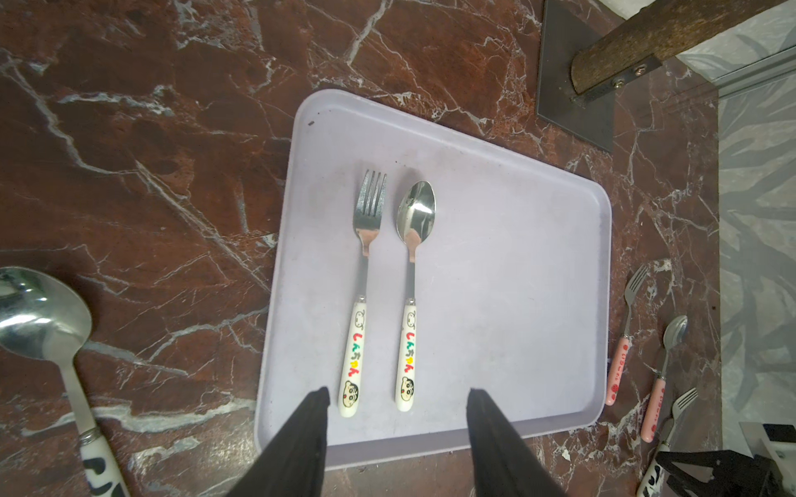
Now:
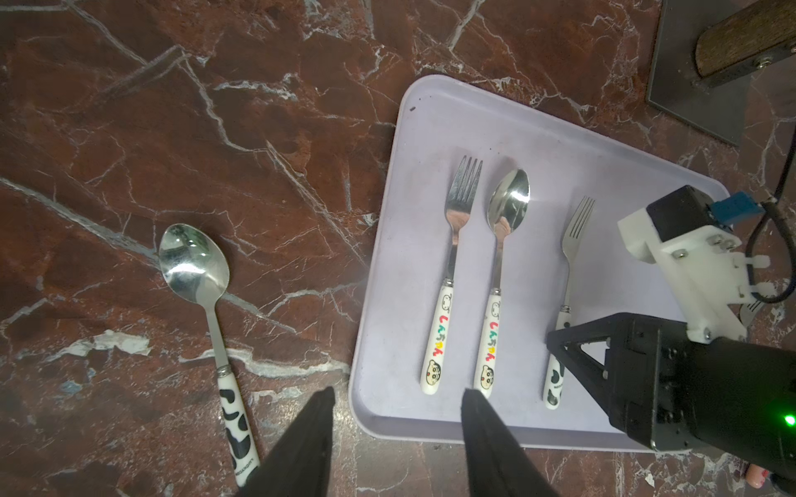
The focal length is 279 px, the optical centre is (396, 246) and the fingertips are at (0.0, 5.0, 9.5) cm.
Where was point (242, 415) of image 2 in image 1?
[117, 485]
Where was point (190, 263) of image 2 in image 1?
[32, 312]
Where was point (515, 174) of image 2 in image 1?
[420, 186]
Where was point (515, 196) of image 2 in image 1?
[421, 207]
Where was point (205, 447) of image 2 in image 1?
out of view
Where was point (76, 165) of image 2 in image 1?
out of view
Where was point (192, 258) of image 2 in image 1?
[34, 306]
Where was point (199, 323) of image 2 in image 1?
[50, 384]
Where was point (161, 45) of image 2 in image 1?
out of view
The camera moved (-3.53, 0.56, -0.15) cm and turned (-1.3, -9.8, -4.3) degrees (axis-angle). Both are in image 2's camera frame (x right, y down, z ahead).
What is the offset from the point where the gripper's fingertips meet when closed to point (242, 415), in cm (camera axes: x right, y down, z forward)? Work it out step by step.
Same point in image 1: (117, 485)
Lens distortion: small
Without the rotation = (117, 485) rotated by (1.3, 9.8, 4.3) degrees = (189, 426)
Shift in x = 189 - 242 = -53 px
Pixels from centre = 189 - 396 = -207 px
Depth = (focal length × move right - pixels from centre × move ahead) / shift = (279 × (-3.53) - (-207) × (-0.15)) / (-53) = (-984.87 - 31.05) / (-53) = -1015.92 / (-53) = 19.2 cm
Right of the camera ≈ -10.6 cm
Down from the camera ≈ 10.9 cm
From the fingertips = (right, down, depth) - fingertips = (-10.6, 10.9, 19.2) - (0.0, 5.0, 9.5) = (-10.6, 5.9, 9.7) cm
Between the fingers? no
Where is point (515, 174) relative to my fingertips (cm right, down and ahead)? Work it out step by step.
Same point in image 1: (420, 186)
Lens distortion: small
Without the rotation = (420, 186) rotated by (1.3, 9.8, 4.3) degrees = (474, 181)
Shift in x = 474 - 515 = -41 px
Pixels from centre = 474 - 396 = 78 px
Depth = (focal length × move right - pixels from centre × move ahead) / shift = (279 × (-3.53) - 78 × (-0.15)) / (-41) = (-984.87 - (-11.7)) / (-41) = -973.17 / (-41) = 23.7 cm
Right of the camera ≈ 10.2 cm
Down from the camera ≈ -5.8 cm
From the fingertips = (right, down, depth) - fingertips = (10.2, -5.8, 23.7) - (0.0, 5.0, 9.5) = (10.2, -10.8, 14.2) cm
Between the fingers? no
